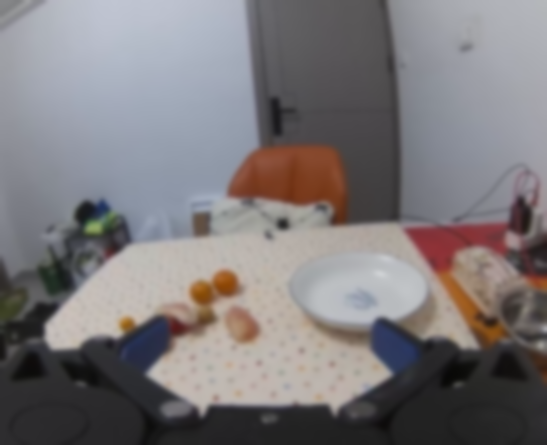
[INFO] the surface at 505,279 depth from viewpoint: 36.0 centimetres
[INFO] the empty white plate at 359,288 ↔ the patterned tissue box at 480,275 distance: 20.4 centimetres
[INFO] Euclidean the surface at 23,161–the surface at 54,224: 62.0 centimetres
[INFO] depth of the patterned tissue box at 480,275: 40.2 centimetres
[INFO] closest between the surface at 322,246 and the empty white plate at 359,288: The empty white plate at 359,288
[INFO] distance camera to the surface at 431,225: 73.9 centimetres
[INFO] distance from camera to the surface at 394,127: 186.6 centimetres
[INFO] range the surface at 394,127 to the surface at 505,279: 171.9 centimetres
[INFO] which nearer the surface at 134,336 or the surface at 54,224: The surface at 134,336
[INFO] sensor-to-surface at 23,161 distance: 193.7 centimetres
